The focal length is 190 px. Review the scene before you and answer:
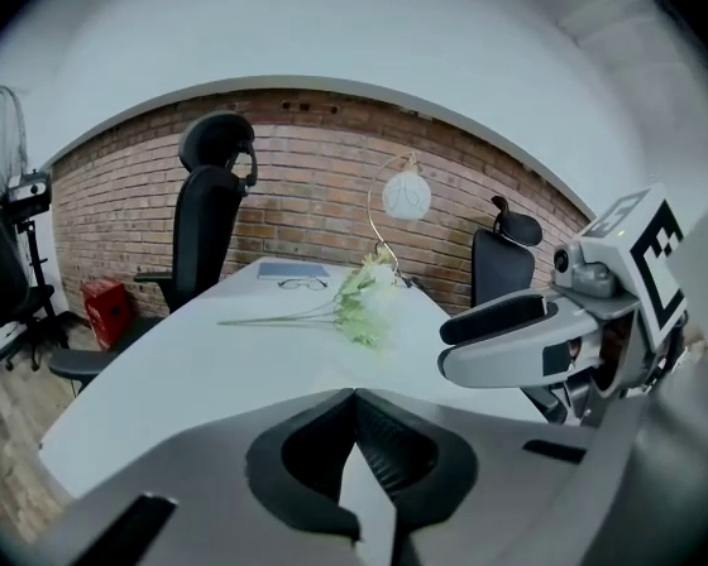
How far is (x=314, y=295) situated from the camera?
46.1 centimetres

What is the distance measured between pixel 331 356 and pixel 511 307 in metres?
0.228

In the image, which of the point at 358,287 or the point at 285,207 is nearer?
the point at 358,287

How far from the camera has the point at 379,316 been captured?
0.267 meters

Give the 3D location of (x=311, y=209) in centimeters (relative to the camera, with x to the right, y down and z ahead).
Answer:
(-17.2, -30.4, 75.2)

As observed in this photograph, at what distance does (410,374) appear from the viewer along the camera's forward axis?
0.250 metres

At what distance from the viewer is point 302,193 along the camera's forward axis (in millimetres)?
731

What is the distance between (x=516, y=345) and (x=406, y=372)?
0.641 feet

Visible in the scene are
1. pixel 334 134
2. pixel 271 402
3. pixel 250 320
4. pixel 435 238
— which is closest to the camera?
pixel 271 402

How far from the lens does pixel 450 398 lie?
0.692 ft

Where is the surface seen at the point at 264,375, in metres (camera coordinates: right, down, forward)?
(-0.110, 0.112, 0.205)

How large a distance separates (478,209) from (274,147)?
938mm

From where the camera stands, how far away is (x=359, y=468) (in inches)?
4.83

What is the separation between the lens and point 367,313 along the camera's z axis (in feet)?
0.893

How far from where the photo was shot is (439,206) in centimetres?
78.6

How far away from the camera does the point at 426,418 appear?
0.210 feet

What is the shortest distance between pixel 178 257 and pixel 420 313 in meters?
0.535

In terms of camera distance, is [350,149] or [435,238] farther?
[435,238]

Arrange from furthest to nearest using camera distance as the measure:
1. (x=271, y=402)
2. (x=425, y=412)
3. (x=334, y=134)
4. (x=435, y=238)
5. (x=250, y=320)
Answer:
(x=435, y=238) → (x=334, y=134) → (x=250, y=320) → (x=271, y=402) → (x=425, y=412)

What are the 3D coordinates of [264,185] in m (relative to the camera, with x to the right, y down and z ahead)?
(-0.362, -0.407, 0.704)

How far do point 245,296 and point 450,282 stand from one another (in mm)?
886

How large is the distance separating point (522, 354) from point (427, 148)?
0.905 meters

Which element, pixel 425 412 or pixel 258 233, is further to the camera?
pixel 258 233
